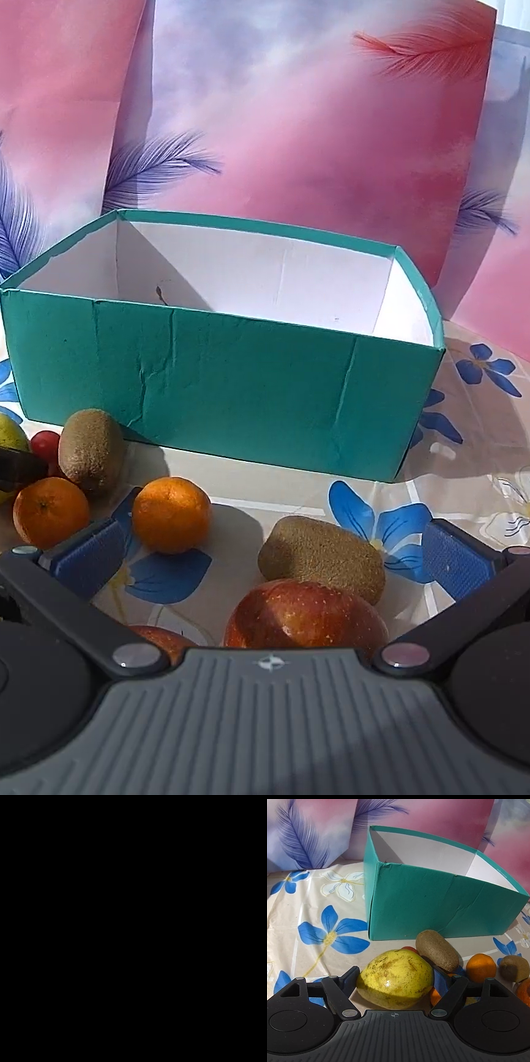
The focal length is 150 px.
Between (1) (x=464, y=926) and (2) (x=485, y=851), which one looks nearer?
(1) (x=464, y=926)

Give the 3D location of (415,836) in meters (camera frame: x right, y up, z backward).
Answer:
(0.037, 0.202, -0.281)

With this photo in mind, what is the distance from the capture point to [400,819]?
29.2 centimetres

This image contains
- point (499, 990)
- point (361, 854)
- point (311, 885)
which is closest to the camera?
point (499, 990)

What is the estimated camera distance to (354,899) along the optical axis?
247 mm

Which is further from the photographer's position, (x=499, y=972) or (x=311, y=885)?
(x=311, y=885)

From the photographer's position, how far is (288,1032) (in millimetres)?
37

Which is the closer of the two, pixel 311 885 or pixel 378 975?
pixel 378 975

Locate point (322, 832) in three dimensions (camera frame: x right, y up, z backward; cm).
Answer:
(-16.2, 21.4, -24.6)

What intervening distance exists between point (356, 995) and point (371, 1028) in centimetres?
10.4

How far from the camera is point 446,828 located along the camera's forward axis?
32.0 centimetres

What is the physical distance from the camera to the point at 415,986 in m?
0.108

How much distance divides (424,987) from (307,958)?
14.0 cm

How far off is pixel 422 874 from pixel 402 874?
0.72 inches

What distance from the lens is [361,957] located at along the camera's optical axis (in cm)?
17.9

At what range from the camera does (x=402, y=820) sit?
294 mm

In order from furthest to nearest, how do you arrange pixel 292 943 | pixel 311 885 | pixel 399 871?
pixel 311 885
pixel 292 943
pixel 399 871

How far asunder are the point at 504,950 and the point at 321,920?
0.331 metres

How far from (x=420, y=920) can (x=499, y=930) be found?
191 millimetres

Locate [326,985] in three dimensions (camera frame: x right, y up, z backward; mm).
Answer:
(-45, -34, -83)

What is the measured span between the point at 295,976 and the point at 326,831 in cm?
29.4

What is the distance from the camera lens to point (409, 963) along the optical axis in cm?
11.5

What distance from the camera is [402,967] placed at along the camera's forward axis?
112 mm
